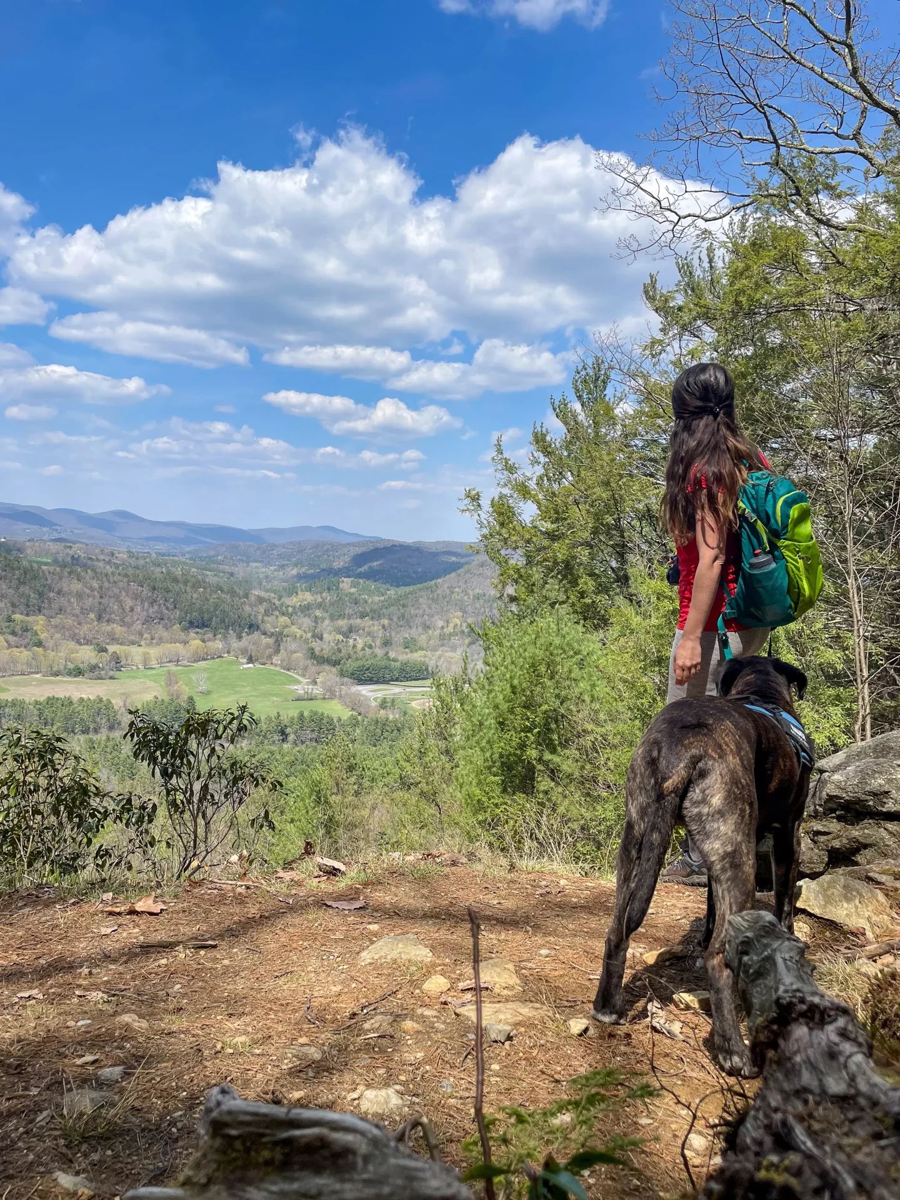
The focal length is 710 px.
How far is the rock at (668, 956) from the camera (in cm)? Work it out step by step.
Edge pixels: (642, 961), (690, 949)
Actual size ≈ 22.8 cm
Size in pixels = √((690 - 642)² + (961 - 949)²) = 49 px
Distance = focal length × actual size / size in pixels = 710 × 22.8 / 49 = 330.4 cm
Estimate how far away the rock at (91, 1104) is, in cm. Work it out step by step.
Edge pixels: (61, 1105), (114, 1095)
Actual size ≈ 16.1 cm
Size in pixels = √((114 - 61)² + (1105 - 1095)²) = 54 px
Distance = focal length × actual size / size in pixels = 710 × 16.1 / 54 = 211.7 cm
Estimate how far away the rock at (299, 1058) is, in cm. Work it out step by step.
Edge pixels: (282, 1059), (323, 1054)
Actual size ≈ 14.3 cm
Size in pixels = √((323 - 282)² + (1059 - 1054)²) = 41 px
Distance = focal length × actual size / size in pixels = 710 × 14.3 / 41 = 247.6 cm
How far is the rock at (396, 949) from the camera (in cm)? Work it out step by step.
Edge pixels: (359, 957), (433, 953)
Actual size ≈ 35.3 cm
Size in pixels = √((433 - 359)² + (957 - 953)²) = 74 px
Distance = focal length × actual size / size in pixels = 710 × 35.3 / 74 = 338.7 cm
